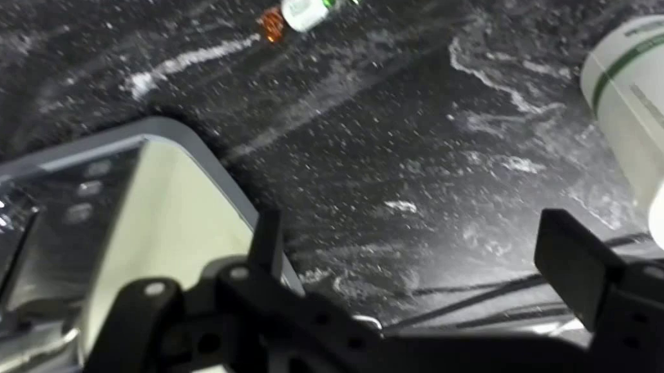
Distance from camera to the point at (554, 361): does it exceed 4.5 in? No.
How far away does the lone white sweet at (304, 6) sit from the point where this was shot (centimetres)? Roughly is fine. About 24 cm.
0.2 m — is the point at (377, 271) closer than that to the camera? No.
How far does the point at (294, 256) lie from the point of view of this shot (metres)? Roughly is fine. About 0.40 m.
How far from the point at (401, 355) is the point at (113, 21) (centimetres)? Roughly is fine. About 25 cm.
